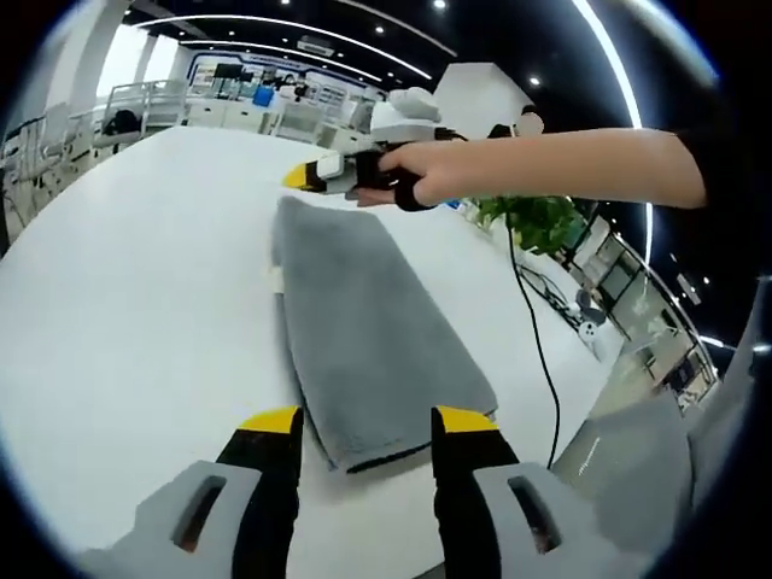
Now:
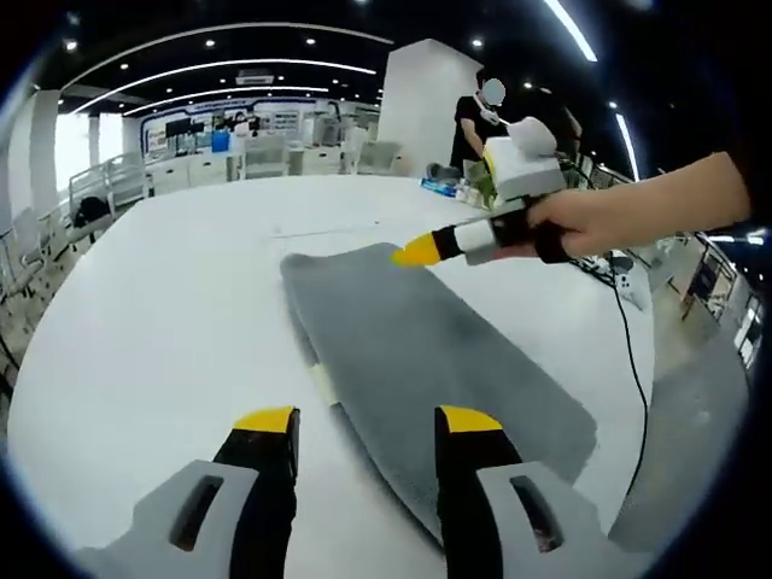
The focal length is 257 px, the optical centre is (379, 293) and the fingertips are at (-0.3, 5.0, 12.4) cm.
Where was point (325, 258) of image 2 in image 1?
[315, 208]
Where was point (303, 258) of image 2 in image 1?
[296, 202]
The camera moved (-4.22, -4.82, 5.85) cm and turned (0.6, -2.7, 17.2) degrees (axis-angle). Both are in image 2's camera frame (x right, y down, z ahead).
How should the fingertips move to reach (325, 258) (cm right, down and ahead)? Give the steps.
In image 1: (315, 208)
Lens distortion: too large to triangulate
Depth: about 35.0 cm
Right of the camera: about -7.6 cm
Down from the camera: about -4.9 cm
Offset = (right, down, depth) - fingertips = (-7.6, -4.9, 35.0) - (-0.3, 5.0, 12.4) = (-7.3, -9.9, 22.6) cm
Would closing now pinch that exact spot? no
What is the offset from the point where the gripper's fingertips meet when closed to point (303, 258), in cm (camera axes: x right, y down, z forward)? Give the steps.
In image 1: (296, 202)
Lens distortion: too large to triangulate
Depth: about 34.0 cm
Right of the camera: about -10.5 cm
Down from the camera: about -4.8 cm
Offset = (right, down, depth) - fingertips = (-10.5, -4.8, 34.0) - (-0.3, 5.0, 12.4) = (-10.2, -9.8, 21.6) cm
Would closing now pinch that exact spot? no
